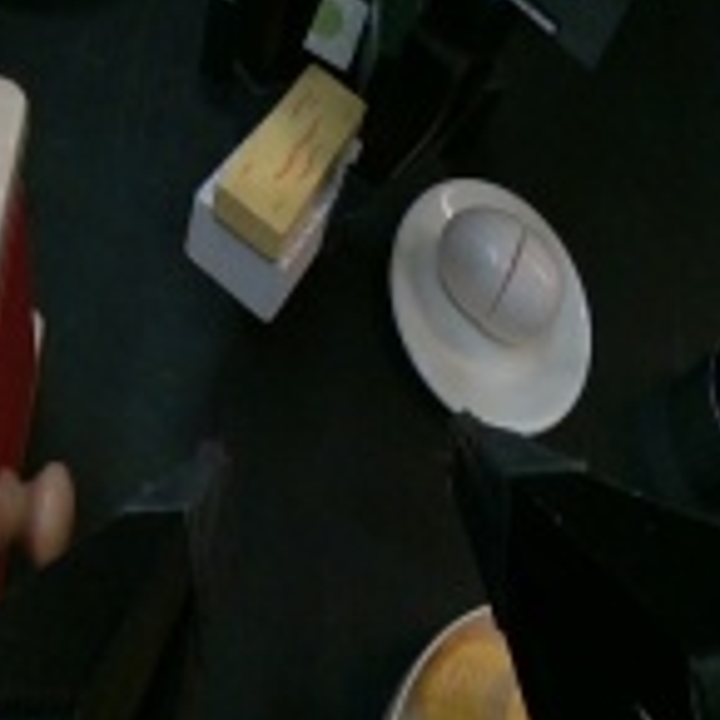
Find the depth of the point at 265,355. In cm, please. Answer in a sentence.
The point at 265,355 lies at roughly 30.9 centimetres from the camera.
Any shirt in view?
no
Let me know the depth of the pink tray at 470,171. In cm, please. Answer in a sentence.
There isn't a pink tray in this view.
